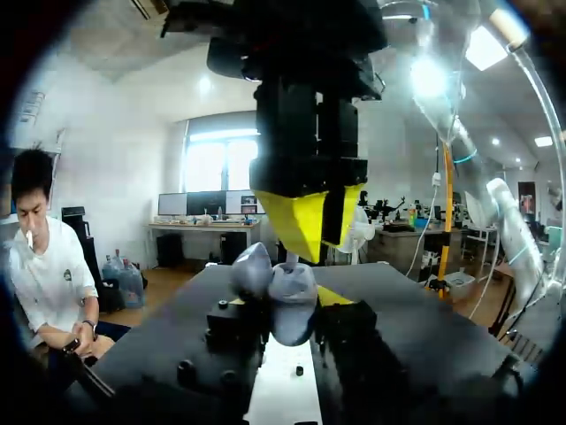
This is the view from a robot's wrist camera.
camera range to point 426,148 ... 2654 mm.
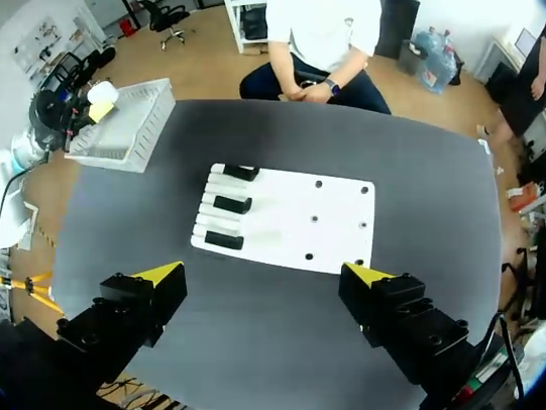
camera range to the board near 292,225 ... 339 mm.
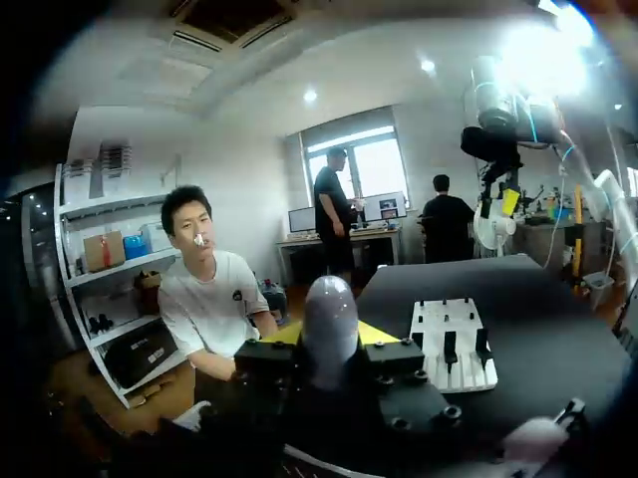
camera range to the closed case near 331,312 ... 87 mm.
